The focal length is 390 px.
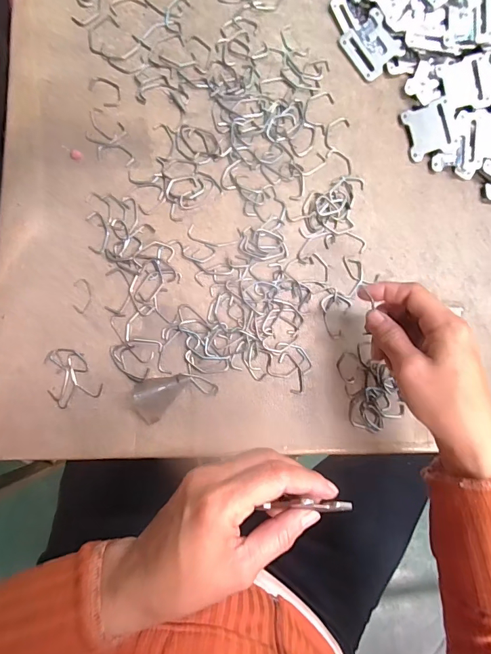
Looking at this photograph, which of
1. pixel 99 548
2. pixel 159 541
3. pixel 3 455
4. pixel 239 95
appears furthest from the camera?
pixel 239 95

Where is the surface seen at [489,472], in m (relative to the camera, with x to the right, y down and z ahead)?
(0.147, 0.088, 0.233)

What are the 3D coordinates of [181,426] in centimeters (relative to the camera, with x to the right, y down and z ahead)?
(-5.4, 8.4, 32.7)

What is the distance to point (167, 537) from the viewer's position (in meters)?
0.208

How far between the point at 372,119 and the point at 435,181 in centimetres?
8.5

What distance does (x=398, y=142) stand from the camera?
0.378 metres

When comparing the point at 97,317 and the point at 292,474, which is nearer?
the point at 292,474

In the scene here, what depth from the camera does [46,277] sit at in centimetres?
32.7

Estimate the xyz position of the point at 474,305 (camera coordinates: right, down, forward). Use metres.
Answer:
(0.218, -0.020, 0.369)

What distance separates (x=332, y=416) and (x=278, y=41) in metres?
0.357

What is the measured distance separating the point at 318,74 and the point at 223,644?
493 mm

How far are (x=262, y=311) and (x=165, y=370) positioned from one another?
99mm

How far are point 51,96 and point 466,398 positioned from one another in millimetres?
410

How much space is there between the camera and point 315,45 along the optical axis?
1.244 feet

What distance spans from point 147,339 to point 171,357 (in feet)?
0.083

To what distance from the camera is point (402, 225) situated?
370 mm

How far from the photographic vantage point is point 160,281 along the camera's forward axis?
1.110 feet

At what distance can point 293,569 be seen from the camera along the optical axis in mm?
391

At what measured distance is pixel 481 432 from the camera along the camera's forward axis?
238mm

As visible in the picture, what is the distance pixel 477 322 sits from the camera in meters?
0.368

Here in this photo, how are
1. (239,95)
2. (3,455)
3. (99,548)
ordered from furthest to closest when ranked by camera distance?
(239,95) > (3,455) > (99,548)

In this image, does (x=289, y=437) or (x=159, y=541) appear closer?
(x=159, y=541)

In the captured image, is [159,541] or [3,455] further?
[3,455]
